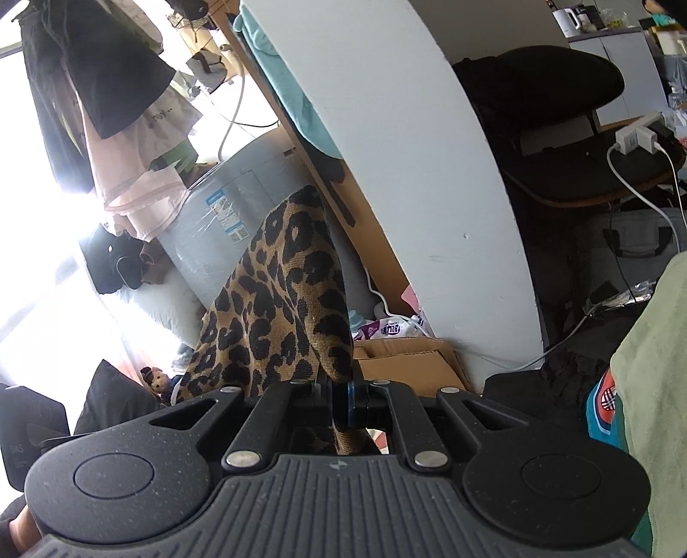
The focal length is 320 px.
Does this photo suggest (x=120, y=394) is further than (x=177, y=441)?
Yes

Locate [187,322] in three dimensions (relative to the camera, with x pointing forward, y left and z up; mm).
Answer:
(1050, 547, -116)

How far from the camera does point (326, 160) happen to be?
886mm

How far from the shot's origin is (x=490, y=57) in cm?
71.9

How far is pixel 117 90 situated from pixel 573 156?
119.2cm

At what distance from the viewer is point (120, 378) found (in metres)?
0.981

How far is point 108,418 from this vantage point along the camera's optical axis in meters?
0.851

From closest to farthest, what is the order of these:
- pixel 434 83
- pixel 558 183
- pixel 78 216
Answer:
pixel 434 83 < pixel 558 183 < pixel 78 216

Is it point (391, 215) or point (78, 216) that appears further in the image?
point (78, 216)

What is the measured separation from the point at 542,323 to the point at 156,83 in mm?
1114

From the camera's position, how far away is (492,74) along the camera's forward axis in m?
0.730

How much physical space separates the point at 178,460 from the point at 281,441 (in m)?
0.025

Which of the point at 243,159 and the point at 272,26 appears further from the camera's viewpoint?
the point at 243,159

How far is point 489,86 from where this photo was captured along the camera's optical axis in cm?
74.5

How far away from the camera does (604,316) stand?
1.810 ft

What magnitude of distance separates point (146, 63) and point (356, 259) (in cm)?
91.6

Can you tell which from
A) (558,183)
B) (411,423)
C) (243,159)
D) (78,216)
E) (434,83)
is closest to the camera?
(411,423)

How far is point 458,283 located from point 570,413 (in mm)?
375

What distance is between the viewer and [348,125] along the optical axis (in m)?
0.500

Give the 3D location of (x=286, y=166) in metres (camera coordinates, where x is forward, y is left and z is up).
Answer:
(0.952, 0.169, 0.395)

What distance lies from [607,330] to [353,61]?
2.196 ft

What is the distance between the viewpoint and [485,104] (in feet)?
2.522
